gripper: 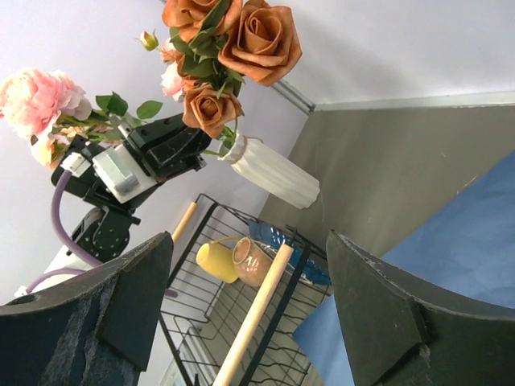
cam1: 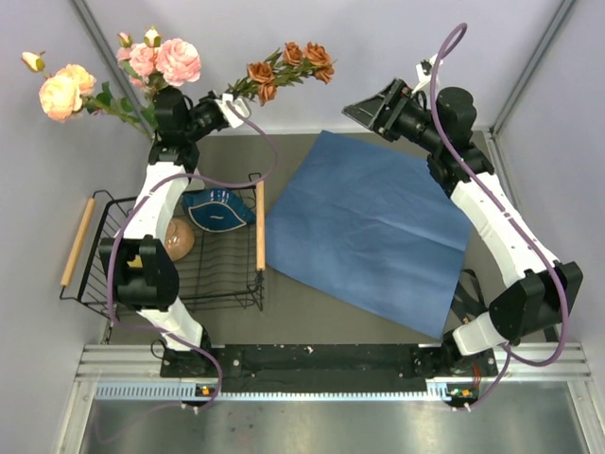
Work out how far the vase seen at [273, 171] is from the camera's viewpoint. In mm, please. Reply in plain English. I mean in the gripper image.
From where the picture was taken, the vase seen at [273, 171] is about 650 mm away.
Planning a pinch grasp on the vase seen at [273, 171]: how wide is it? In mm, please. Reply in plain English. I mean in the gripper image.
From the image, the width of the vase seen at [273, 171] is estimated at 80 mm.
